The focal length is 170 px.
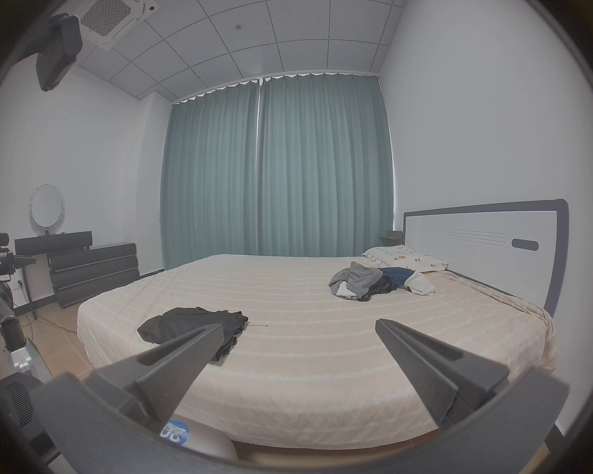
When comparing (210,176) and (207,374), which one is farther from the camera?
(210,176)

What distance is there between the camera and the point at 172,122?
6.740ft

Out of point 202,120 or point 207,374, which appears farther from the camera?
point 202,120

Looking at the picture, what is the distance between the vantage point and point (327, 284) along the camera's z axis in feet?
2.910

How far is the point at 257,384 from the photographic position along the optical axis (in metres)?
0.273

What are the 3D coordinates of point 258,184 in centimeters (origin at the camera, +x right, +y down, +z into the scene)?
(-46.1, -64.7, 198.8)

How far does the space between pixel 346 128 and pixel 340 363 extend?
7.452 ft

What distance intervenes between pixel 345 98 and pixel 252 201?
5.996 ft

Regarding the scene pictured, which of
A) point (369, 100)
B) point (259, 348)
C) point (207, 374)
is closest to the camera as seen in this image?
point (207, 374)

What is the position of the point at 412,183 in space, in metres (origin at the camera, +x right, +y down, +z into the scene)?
(1.142, -0.535, 1.411)

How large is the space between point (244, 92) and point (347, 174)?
1.899 m

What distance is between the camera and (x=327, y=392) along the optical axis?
0.832ft

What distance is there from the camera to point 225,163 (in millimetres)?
2013

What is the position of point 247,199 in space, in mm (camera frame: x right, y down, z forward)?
(-606, -461, 2013)

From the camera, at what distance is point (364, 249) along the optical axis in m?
1.951

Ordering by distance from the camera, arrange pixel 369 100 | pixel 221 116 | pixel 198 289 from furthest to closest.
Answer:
1. pixel 221 116
2. pixel 369 100
3. pixel 198 289

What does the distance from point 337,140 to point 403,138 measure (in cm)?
76.8

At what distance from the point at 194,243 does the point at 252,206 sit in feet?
3.335

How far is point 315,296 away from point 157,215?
8.818ft

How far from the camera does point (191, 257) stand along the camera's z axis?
7.086ft

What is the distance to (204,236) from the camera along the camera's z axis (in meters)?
2.110

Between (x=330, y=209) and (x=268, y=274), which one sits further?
(x=330, y=209)

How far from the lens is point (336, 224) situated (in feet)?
6.340
